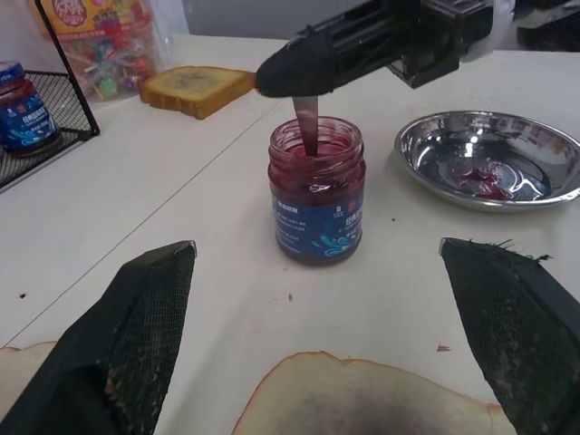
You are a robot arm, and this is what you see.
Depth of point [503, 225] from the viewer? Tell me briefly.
Maybe 248 millimeters.
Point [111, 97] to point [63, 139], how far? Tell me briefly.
Straight line: 127 millimeters.
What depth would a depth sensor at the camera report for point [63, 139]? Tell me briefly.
It's about 404 millimeters away.
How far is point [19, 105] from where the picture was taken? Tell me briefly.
Depth: 353 millimeters.
